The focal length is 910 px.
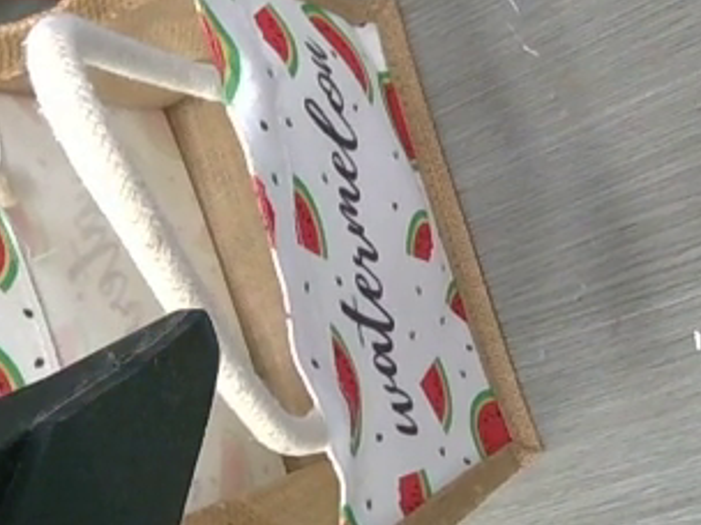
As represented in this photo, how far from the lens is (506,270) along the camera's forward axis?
0.401 meters

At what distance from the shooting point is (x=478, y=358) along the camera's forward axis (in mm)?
405

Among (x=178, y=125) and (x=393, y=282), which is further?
(x=178, y=125)

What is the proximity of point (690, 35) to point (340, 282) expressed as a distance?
177 millimetres

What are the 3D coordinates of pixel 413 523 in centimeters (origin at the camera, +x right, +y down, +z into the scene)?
(2.2, 8.8, 30.9)

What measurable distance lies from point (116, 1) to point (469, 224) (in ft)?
0.575

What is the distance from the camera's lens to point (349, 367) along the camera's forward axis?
315mm

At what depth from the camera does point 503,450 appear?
390 millimetres

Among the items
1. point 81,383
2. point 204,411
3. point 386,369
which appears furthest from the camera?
point 386,369

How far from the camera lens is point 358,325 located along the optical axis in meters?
0.332

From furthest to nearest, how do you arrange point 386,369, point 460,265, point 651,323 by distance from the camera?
point 460,265, point 651,323, point 386,369

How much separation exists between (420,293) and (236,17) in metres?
0.138

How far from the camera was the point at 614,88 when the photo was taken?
0.372 metres

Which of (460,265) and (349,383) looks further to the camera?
(460,265)

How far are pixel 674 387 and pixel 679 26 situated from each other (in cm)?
15.2

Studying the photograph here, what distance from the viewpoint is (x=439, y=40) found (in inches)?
16.02

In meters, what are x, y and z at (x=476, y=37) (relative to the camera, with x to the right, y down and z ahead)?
(0.056, -0.101, 0.399)

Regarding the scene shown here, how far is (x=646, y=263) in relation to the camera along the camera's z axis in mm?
372

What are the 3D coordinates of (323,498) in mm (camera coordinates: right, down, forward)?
(-9, 87, 342)

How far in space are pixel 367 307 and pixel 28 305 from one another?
126 millimetres

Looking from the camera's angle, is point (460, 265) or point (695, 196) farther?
point (460, 265)

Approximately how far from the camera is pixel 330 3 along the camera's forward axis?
38.1 centimetres

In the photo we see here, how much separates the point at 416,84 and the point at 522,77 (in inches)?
1.94
